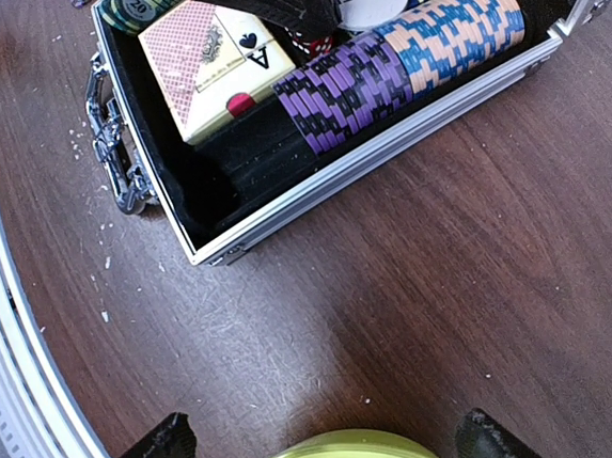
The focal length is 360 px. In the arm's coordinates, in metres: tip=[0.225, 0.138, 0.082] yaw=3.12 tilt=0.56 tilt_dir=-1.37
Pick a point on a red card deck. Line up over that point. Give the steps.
Red card deck: at (214, 62)
Going straight down, the gripper lands at: (347, 374)
Error right in the picture ≈ -0.060 m
Error up in the picture ≈ 0.154 m
Picture right, in the arm's axes = (cos(yaw), sin(yaw)) = (cos(3.12), sin(3.12)) = (-1.000, 0.022)
Picture up, in the arm's axes = (-sin(yaw), cos(yaw)) = (-0.022, -1.000)
Move = error right · picture right + error up · picture up = -0.060 · (-1.000, 0.022) + 0.154 · (-0.022, -1.000) = (0.057, -0.155) m
Target = tip + move = (0.225, 0.138) + (0.057, -0.155) = (0.282, -0.017) m
Distance to move = √(0.057² + (-0.155)²) = 0.165 m
Lined up already (within 0.02 m)? 0.165 ≥ 0.02, so no
